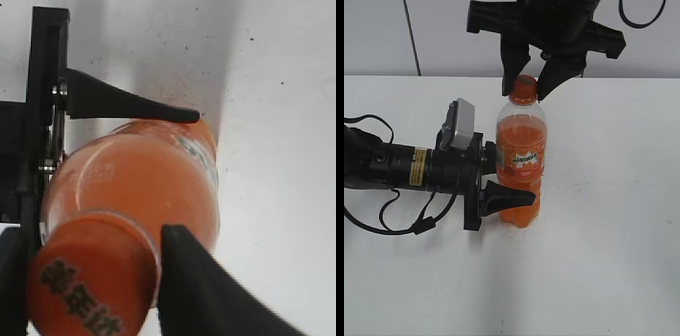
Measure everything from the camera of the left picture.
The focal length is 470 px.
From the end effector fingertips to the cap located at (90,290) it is 0.020 meters.
